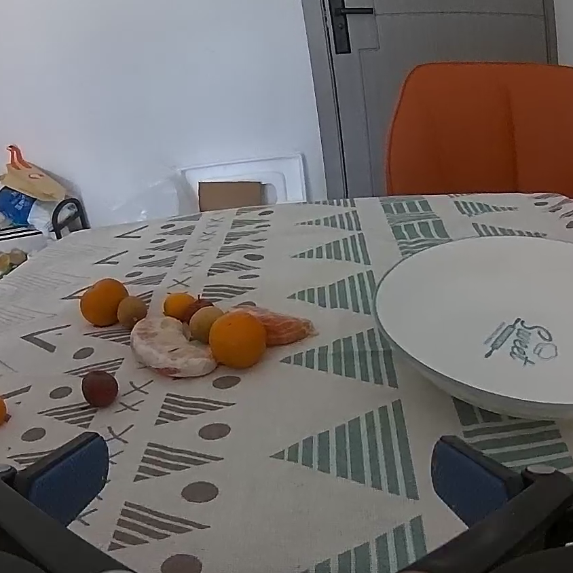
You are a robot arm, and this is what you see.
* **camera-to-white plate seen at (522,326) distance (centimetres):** 32.0
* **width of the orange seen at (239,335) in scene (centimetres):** 3.8
